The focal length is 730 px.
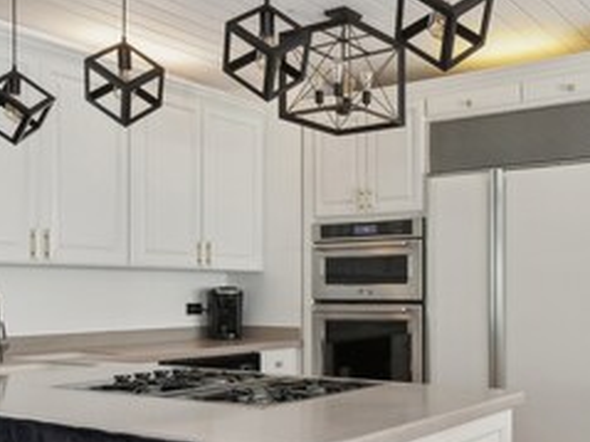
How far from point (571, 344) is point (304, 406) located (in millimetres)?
1945

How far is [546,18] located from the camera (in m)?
3.46

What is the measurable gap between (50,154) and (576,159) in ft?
8.19

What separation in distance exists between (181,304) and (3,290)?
3.37 ft

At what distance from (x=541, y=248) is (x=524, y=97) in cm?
77

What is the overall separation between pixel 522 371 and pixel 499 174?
1.01 metres

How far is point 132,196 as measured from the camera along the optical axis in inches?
162

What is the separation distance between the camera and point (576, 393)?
3.25 metres

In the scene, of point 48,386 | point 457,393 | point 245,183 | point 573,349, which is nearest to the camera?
point 457,393

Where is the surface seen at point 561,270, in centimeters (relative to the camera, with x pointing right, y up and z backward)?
(130, -23, -337)

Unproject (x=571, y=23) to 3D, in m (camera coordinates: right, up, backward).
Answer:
(1.36, 0.97, -3.50)

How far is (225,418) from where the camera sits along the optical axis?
5.61 ft

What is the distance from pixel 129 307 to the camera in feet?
14.4

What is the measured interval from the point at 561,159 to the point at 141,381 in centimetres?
220

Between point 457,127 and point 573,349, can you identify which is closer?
point 573,349

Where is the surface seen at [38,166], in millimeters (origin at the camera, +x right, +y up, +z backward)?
(-1131, 225, -3784)

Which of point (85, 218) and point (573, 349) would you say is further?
point (85, 218)

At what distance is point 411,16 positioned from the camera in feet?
11.5

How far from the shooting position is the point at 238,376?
2.70 meters

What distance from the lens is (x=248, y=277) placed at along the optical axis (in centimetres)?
481

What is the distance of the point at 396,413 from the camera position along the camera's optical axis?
1683mm

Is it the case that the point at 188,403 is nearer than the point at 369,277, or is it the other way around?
the point at 188,403

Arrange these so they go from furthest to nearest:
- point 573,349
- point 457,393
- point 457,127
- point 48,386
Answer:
point 457,127 → point 573,349 → point 48,386 → point 457,393
